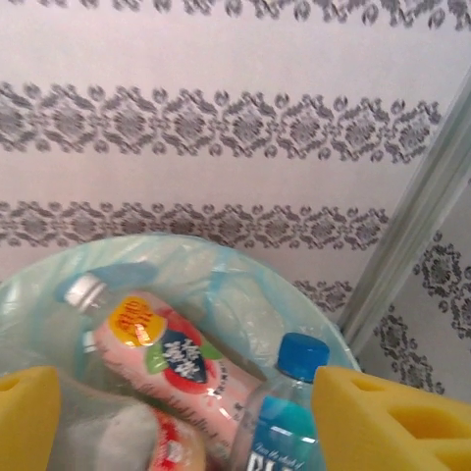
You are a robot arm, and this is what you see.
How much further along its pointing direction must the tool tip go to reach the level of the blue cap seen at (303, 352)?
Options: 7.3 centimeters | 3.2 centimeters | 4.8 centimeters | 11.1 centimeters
11.1 centimeters
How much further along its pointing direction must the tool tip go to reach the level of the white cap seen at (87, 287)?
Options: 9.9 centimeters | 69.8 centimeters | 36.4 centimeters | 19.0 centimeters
19.0 centimeters
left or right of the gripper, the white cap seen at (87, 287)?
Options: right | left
left
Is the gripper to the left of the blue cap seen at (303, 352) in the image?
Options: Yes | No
Yes
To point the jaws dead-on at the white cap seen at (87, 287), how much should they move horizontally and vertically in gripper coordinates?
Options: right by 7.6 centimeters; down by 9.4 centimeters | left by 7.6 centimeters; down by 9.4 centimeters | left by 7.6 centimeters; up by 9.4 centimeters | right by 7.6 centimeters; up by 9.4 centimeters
left by 7.6 centimeters; down by 9.4 centimeters
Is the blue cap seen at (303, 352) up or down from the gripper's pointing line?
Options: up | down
down
